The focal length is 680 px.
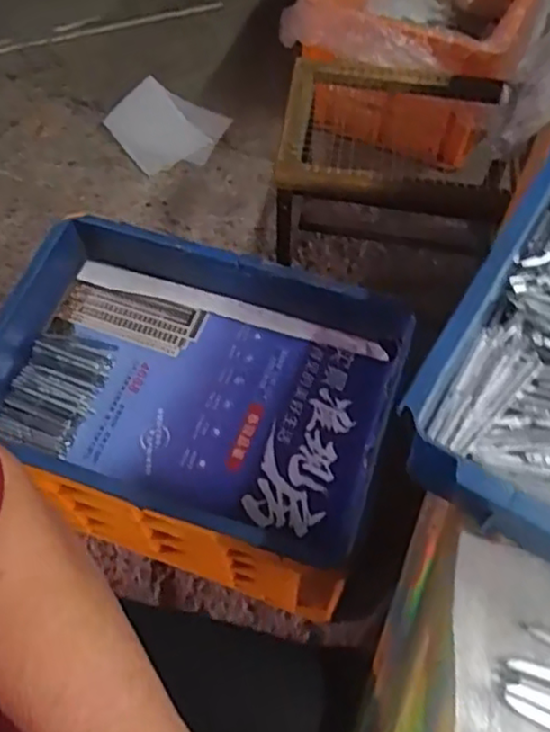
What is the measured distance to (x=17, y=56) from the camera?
1.21 m

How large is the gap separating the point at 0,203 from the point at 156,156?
0.29 metres

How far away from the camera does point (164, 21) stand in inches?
50.81

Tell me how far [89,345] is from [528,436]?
1.630 feet

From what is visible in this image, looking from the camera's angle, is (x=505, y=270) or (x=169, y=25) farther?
(x=169, y=25)

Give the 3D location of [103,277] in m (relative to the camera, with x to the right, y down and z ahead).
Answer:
(-0.202, -0.104, 0.791)

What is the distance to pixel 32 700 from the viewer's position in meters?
0.29

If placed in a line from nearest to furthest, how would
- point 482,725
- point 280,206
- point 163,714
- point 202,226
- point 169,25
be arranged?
1. point 163,714
2. point 482,725
3. point 280,206
4. point 202,226
5. point 169,25

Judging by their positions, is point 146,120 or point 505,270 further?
point 146,120

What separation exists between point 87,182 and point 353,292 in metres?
0.66

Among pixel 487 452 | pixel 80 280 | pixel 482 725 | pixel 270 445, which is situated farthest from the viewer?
pixel 80 280

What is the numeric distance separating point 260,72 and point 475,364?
95.4 centimetres

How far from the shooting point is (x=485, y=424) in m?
0.42

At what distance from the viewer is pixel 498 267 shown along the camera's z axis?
0.42 metres

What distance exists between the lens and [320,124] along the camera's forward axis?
3.838 ft

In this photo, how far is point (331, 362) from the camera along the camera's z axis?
75.3 cm

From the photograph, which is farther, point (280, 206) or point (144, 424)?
point (280, 206)

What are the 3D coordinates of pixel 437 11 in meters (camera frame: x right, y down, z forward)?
(0.322, -0.705, 1.319)

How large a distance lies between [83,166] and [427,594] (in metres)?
1.00

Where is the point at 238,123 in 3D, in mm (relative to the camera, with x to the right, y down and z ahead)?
(-64, -422, 1158)

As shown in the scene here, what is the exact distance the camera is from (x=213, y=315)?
78.2 cm

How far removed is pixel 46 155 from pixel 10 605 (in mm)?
1062

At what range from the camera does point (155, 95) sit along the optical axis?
1.17m
